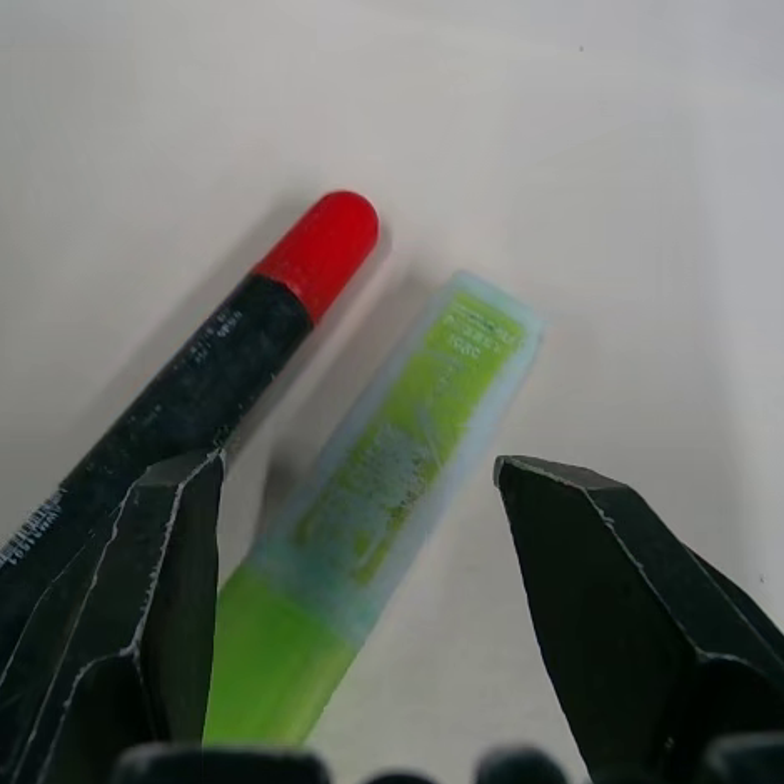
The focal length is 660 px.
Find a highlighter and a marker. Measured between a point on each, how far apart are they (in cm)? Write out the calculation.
Highlighter: at (371, 502), depth ≈ 12.5 cm
Marker: at (172, 434), depth ≈ 12.3 cm
Offset in the image plane ≈ 3.9 cm
Depth offset = 12.5 - 12.3 = 0.2 cm
Total distance = √(offset in the image plane² + depth offset²) = √(3.9² + 0.2²) = 3.9 cm
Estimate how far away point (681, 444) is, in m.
0.143
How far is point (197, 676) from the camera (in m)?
0.079
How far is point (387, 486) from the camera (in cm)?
12.7
